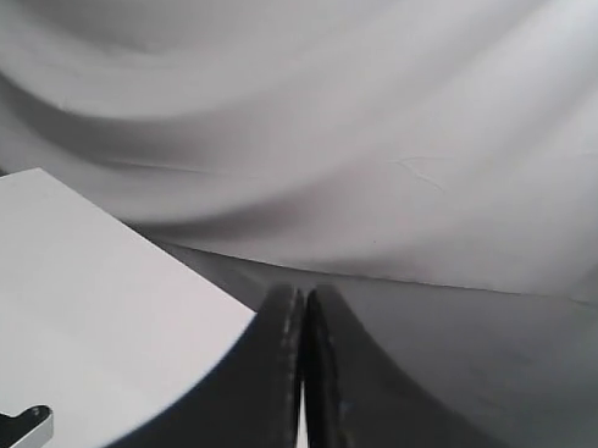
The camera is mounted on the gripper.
From the camera's point of view, is the surface at column 419, row 70 more than 0.41 m away? Yes or no? yes
What distance separates the surface at column 498, row 275 from the camera, in meters? 0.985
Can you tell how far the surface at column 234, row 43 is from the camera, in meters? 1.061
How far into the scene is the surface at column 289, row 83, counting from the camera, in meters? 1.036
closer one? the surface at column 427, row 12 / the surface at column 215, row 110 surface at column 427, row 12
